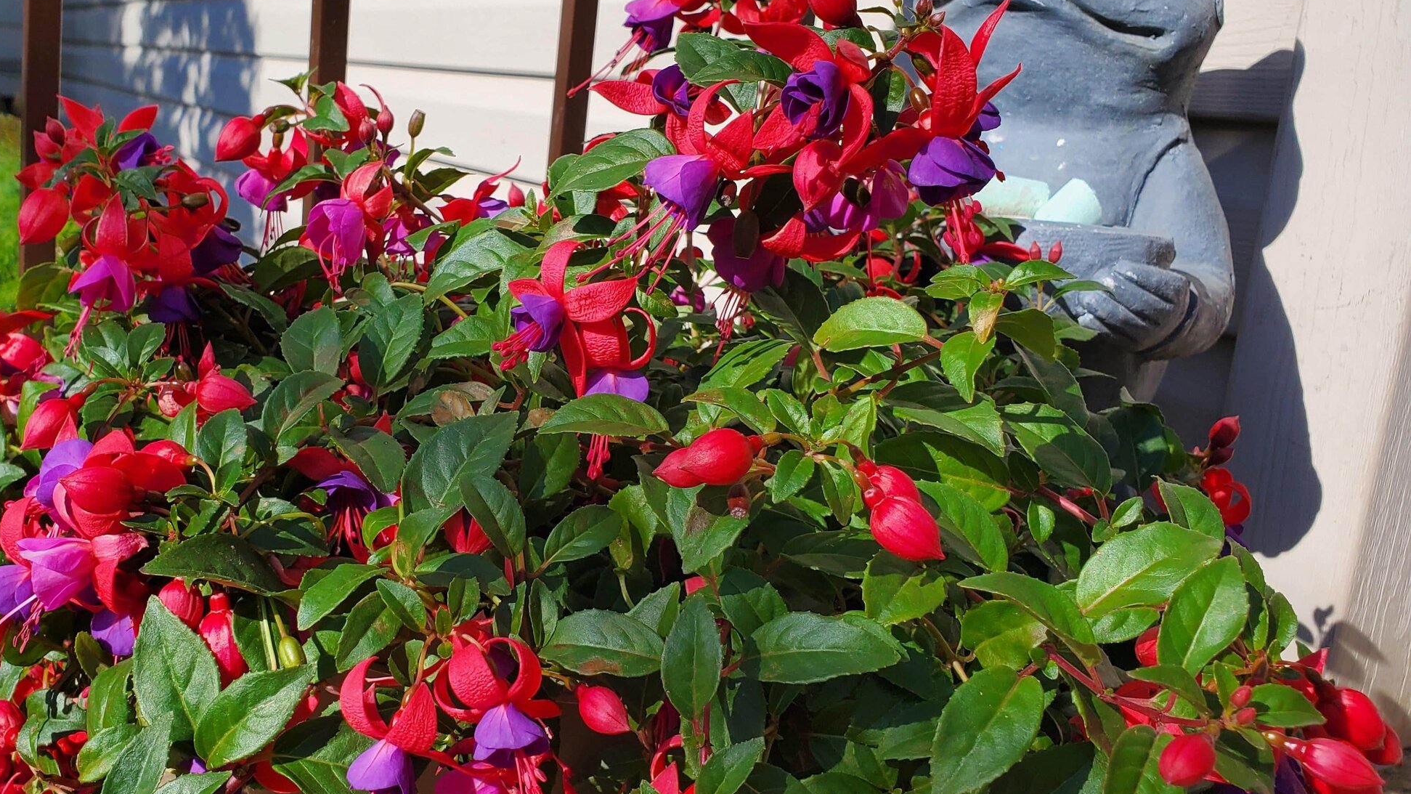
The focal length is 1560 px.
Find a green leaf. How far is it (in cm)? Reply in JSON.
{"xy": [217, 564], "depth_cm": 56.5}
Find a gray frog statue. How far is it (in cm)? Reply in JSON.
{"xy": [1104, 86], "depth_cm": 97.6}
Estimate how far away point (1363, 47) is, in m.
0.968
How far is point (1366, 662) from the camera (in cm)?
98.1
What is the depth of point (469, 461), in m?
0.581
